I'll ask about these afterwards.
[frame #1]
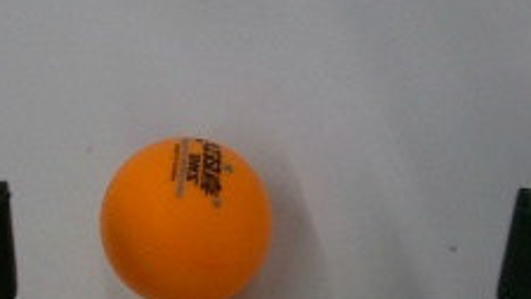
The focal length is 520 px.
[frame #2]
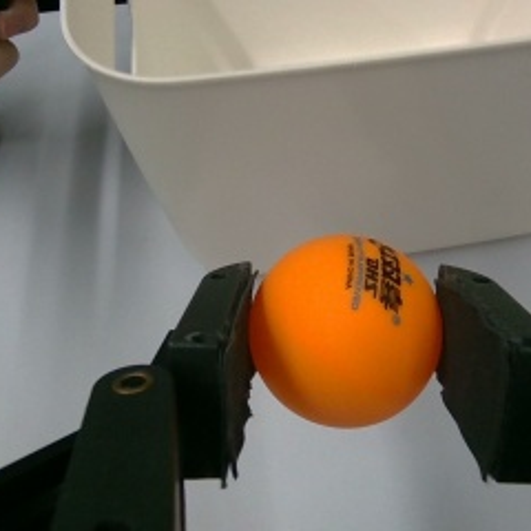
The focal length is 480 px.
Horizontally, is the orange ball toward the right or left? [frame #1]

left

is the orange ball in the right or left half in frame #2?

right

